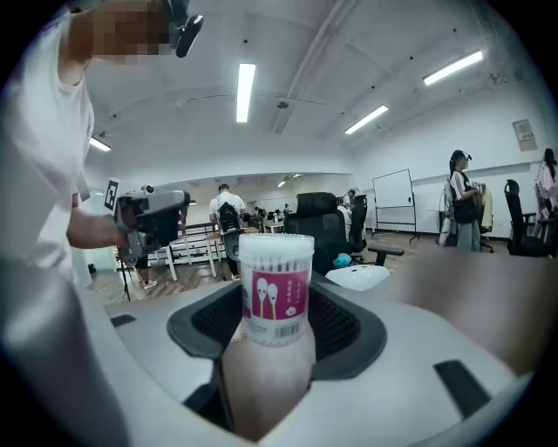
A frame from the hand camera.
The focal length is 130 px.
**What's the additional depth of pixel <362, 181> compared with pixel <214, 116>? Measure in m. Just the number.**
1.57

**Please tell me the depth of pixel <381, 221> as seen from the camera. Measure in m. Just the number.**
3.68

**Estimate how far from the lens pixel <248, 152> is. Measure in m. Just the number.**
3.43

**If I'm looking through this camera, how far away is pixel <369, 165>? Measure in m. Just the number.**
3.83

